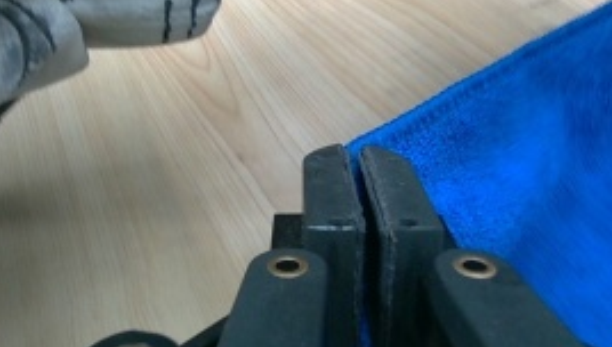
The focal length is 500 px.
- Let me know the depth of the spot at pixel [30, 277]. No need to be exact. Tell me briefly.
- That's 0.19 m.
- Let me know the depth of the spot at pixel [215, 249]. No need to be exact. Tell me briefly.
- That's 0.19 m.
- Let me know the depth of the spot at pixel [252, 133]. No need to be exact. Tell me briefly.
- That's 0.23 m.
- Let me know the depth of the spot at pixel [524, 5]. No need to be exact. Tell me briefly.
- That's 0.28 m.
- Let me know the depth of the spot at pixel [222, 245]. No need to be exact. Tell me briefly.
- That's 0.19 m.
